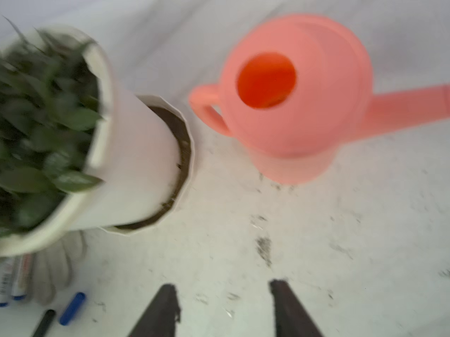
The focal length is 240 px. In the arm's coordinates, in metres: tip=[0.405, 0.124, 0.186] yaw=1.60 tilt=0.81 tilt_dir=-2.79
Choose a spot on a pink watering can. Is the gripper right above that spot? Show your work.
Pink watering can: pixel (295, 100)
Spot straight below the gripper: (269, 258)
Gap right in the image ≈ 0.037 m
Gap up in the image ≈ 0.095 m
Image right, in the arm's axes = (cos(yaw), sin(yaw)) = (cos(1.60), sin(1.60)) = (-0.029, 1.000)
Image up, in the arm's axes = (-sin(yaw), cos(yaw)) = (-1.000, -0.029)
Move = gap right * image right + gap up * image up = 0.037 * (-0.029, 1.000) + 0.095 * (-1.000, -0.029) = (-0.096, 0.034) m
Target = tip + move = (0.405, 0.124) + (-0.096, 0.034) = (0.309, 0.158) m
Length of the move = sqrt((-0.096)^2 + 0.034^2) = 0.102 m
Lined up (within 0.02 m)? 0.102 >= 0.02, so no
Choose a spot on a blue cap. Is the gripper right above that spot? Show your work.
Blue cap: pixel (79, 298)
Spot straight below the gripper: (269, 258)
Gap right in the image ≈ -0.226 m
Gap up in the image ≈ -0.046 m
Image right, in the arm's axes = (cos(yaw), sin(yaw)) = (cos(1.60), sin(1.60)) = (-0.029, 1.000)
Image up, in the arm's axes = (-sin(yaw), cos(yaw)) = (-1.000, -0.029)
Move = gap right * image right + gap up * image up = -0.226 * (-0.029, 1.000) + (-0.046) * (-1.000, -0.029) = (0.053, -0.225) m
Target = tip + move = (0.405, 0.124) + (0.053, -0.225) = (0.458, -0.101) m
Length of the move = sqrt(0.053^2 + (-0.225)^2) = 0.231 m
Lined up (within 0.02 m)? 0.231 >= 0.02, so no
